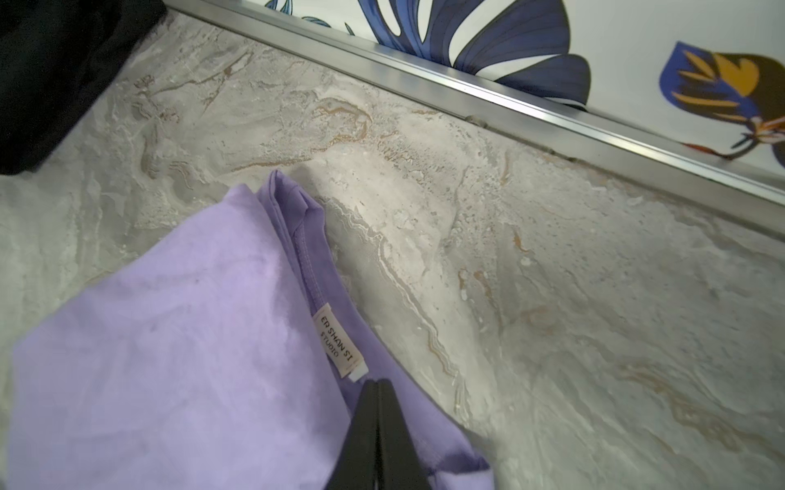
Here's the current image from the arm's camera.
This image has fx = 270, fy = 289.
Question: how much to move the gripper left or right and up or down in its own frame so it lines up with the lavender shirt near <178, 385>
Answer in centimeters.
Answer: 10.2 centimeters left, then 3.5 centimeters down

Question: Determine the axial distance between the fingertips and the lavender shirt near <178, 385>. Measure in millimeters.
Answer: About 29 millimeters

